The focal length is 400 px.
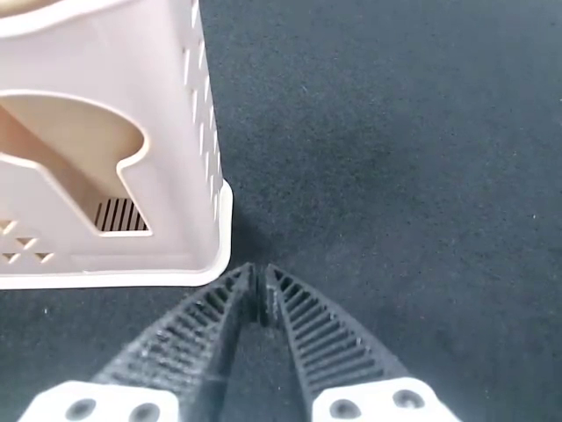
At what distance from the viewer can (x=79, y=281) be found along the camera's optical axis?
0.193 meters

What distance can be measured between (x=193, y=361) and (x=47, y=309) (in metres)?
0.138

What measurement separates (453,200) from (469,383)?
9.5 centimetres

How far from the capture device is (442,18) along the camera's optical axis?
0.305 meters

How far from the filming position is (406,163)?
0.237m

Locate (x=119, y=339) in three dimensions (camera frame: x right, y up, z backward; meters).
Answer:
(-0.072, -0.062, -0.185)

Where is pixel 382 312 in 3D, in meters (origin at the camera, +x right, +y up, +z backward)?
(0.051, -0.052, -0.193)

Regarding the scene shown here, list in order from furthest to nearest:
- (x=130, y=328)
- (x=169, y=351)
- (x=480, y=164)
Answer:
(x=480, y=164)
(x=130, y=328)
(x=169, y=351)

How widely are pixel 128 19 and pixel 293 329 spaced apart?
82 mm

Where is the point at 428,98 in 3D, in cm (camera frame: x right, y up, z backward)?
(10.0, 7.1, -26.3)

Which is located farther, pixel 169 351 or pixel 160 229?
pixel 160 229

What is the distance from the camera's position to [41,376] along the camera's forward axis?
176 millimetres

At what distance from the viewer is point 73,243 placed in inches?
6.35

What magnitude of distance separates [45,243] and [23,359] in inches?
2.40

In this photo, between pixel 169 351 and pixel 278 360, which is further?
pixel 278 360

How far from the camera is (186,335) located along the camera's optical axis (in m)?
0.097

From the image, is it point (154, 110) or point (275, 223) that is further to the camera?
point (275, 223)

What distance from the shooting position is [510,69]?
27.8 centimetres

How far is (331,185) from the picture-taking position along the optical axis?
0.750ft

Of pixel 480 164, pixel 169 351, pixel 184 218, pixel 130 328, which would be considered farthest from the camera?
pixel 480 164

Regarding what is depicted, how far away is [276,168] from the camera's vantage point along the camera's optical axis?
0.766ft

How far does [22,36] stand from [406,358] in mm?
184
